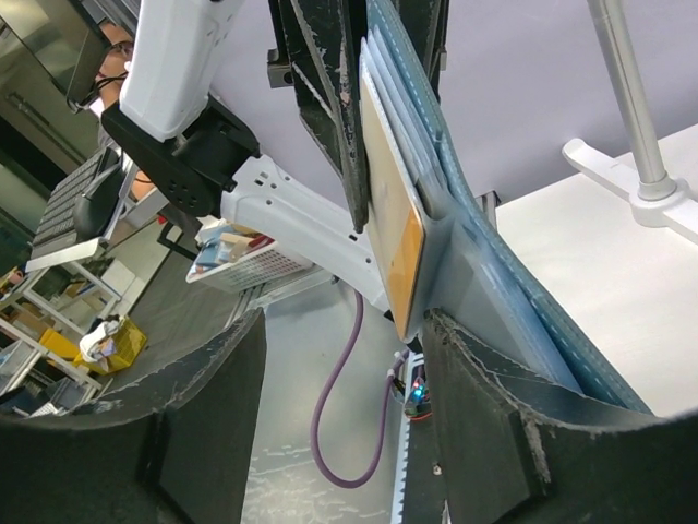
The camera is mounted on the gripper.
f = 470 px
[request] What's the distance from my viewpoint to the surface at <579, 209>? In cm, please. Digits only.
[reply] 60.2
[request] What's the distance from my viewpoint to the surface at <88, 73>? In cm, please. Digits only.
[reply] 62.4
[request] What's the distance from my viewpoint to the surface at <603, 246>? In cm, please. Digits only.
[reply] 53.8
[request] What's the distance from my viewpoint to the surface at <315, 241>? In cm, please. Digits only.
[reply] 45.1
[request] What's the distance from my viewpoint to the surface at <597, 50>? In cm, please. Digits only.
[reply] 58.6
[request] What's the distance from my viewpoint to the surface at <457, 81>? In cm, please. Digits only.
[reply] 64.2
